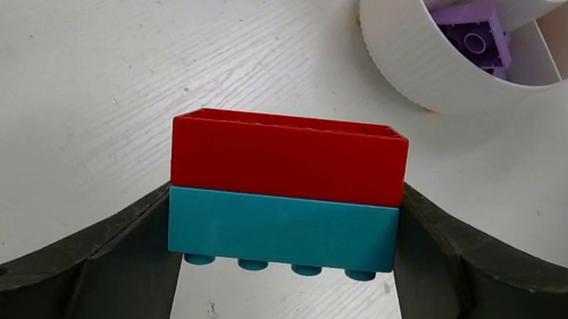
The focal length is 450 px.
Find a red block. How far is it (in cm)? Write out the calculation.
Pixel: (290, 157)
Edges: (172, 145), (404, 167)
Size in pixels = √((404 - 172)² + (167 - 145)²) = 233 px
True size ≈ 6.3 cm
Distance from the camera = focal length × true size / size in pixels = 450 × 6.3 / 233 = 12.2 cm
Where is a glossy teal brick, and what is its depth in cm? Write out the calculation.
Pixel: (232, 225)
Edges: (169, 219), (394, 241)
Size in pixels = √((394 - 169)² + (241 - 219)²) = 226 px
True size ≈ 6.3 cm
Distance from the camera = focal length × true size / size in pixels = 450 × 6.3 / 226 = 12.5 cm
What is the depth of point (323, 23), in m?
0.33
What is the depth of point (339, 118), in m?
0.32
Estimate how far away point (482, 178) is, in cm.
35.1
